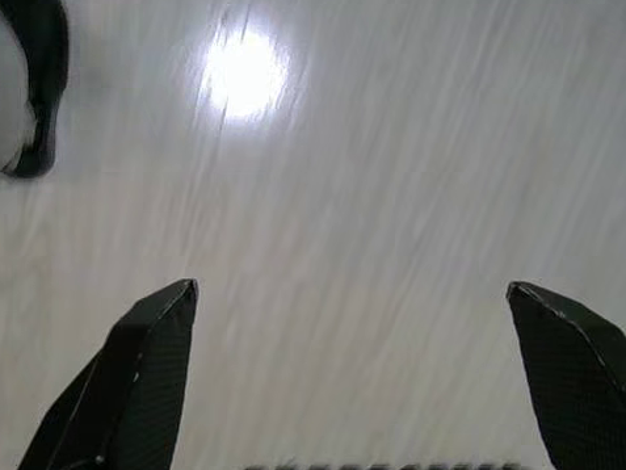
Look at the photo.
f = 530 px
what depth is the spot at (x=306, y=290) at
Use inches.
25.2 inches
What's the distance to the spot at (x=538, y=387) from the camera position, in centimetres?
10.0 centimetres
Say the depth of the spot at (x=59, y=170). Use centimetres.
53.5 centimetres
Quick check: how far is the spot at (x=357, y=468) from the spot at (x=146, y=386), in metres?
0.738 metres
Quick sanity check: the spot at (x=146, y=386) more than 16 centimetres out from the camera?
no
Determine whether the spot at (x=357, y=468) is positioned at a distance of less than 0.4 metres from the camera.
no
